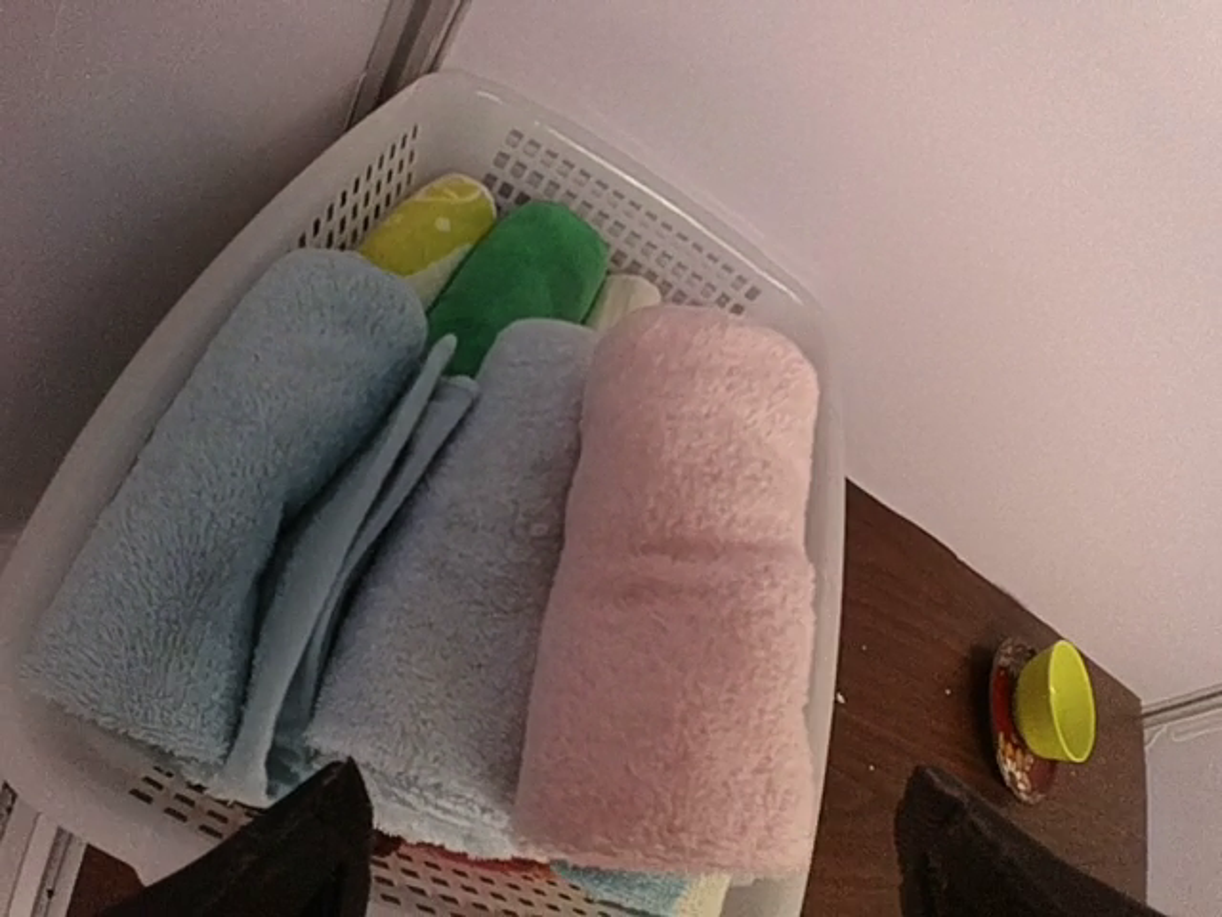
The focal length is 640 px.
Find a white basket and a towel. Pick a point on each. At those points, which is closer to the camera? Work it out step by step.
White basket: pixel (455, 123), depth ≈ 27.8 cm
Towel: pixel (669, 763), depth ≈ 11.7 cm
Depths: 11.7 < 27.8
Closer to the camera: towel
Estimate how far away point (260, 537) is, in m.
0.139
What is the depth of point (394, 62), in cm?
26.7
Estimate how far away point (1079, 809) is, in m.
0.516
